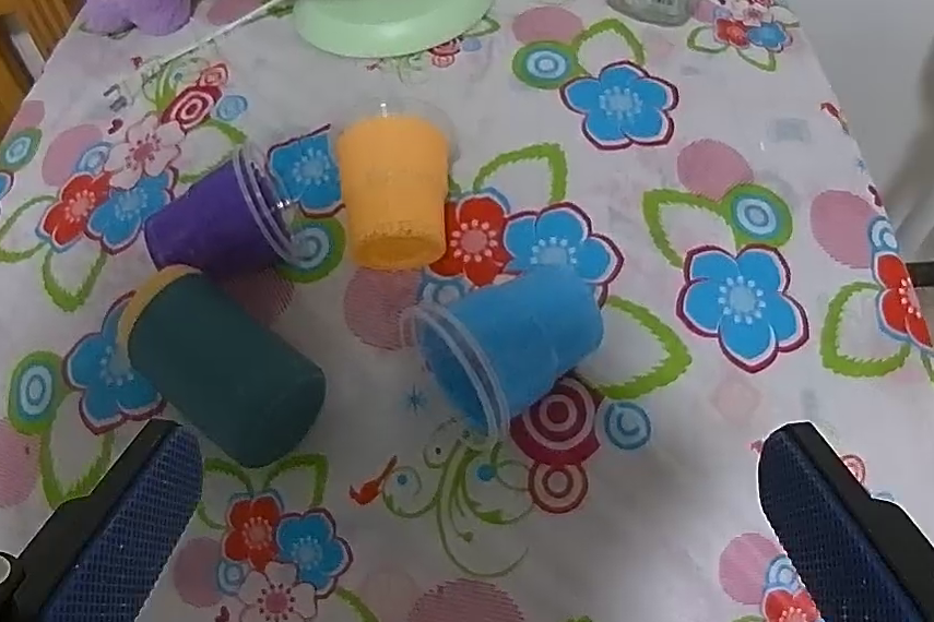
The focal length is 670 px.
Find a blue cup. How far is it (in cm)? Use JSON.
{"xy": [512, 347], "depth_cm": 29.7}
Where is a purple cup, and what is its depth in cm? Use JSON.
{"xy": [223, 218], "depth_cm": 35.5}
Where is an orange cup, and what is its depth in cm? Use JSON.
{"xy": [392, 189], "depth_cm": 36.4}
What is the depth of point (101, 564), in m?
0.073
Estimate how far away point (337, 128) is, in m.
0.474
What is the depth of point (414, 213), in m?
0.361
